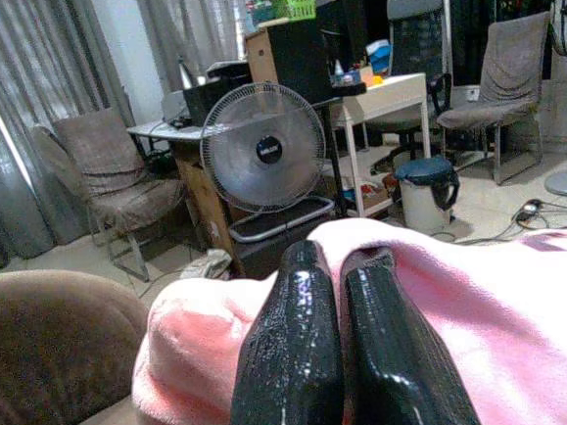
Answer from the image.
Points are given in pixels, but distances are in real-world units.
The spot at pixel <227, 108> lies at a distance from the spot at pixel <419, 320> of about 139 cm.
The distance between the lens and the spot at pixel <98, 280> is 79 cm.
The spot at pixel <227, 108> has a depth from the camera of 139 cm.
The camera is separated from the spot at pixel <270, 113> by 142 cm.
